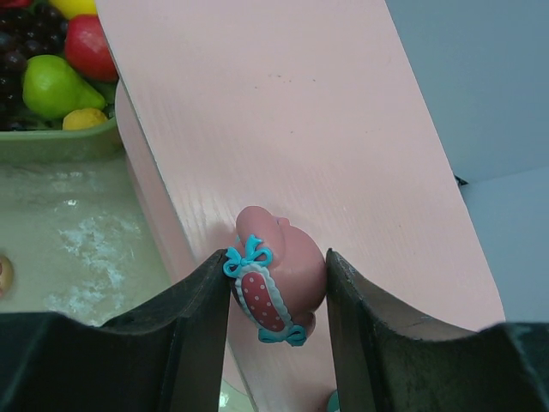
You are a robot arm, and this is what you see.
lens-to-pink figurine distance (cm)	12.5
